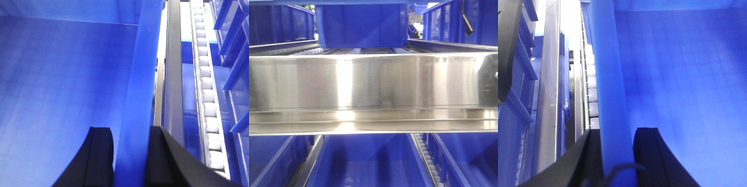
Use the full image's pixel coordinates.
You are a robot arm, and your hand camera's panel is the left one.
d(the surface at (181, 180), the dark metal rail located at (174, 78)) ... 35.6 cm
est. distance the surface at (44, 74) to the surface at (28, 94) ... 3.7 cm
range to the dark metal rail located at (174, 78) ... 40.9 cm
